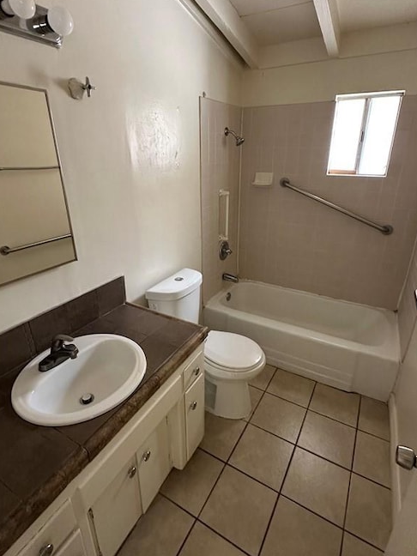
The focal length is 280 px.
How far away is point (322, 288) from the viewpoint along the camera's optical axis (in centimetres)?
257

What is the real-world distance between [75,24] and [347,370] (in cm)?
233

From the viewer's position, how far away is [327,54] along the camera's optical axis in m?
1.96

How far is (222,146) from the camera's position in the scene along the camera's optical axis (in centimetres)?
217

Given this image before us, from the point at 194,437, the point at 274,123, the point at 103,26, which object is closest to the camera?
the point at 103,26

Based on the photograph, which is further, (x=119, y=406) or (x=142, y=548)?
(x=142, y=548)

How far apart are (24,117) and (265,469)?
6.15ft

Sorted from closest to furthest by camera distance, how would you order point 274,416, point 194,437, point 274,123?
point 194,437 < point 274,416 < point 274,123

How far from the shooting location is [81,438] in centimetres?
81

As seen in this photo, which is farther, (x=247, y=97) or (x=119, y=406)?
(x=247, y=97)

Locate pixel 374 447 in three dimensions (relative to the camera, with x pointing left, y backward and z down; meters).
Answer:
(-0.93, -1.63, 0.94)

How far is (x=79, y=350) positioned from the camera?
44.3 inches

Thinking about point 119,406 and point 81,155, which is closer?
point 119,406

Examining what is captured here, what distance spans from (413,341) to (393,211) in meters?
1.08

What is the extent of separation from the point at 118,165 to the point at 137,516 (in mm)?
1527

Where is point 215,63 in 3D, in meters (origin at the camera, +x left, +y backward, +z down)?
(-0.05, -1.88, -1.49)

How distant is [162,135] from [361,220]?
5.40 feet

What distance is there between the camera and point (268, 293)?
2771 mm

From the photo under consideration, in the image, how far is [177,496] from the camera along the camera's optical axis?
1414 millimetres

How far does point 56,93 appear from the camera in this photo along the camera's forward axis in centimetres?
100

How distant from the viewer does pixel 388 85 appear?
189cm

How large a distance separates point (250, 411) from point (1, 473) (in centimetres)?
140

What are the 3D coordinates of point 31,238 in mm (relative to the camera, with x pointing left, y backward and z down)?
(636, -1015, -147)
